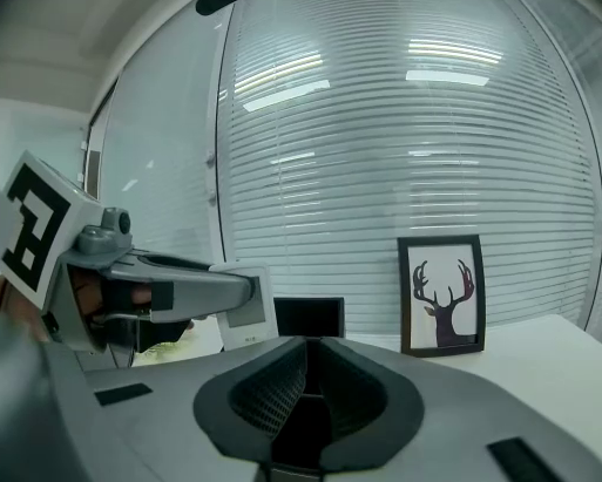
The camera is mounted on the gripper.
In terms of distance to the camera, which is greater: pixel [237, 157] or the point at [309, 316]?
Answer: Pixel [237, 157]
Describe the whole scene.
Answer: A wide-angle view looks past a grey gripper with black textured fingers toward a white surface beside a wall of glass and closed blinds. A black-framed picture of a dark deer head with antlers stands on the surface to the right. On the left, another gripper-like device with a black and white square marker is next to a small white device with a grey screen.
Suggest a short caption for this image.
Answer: Gripper view of a framed deer picture by the blinds
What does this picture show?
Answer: It shows a gripper's view of a white surface with a framed deer picture in front of closed blinds, and a second gripper-like device at the left by a white object with a grey screen.
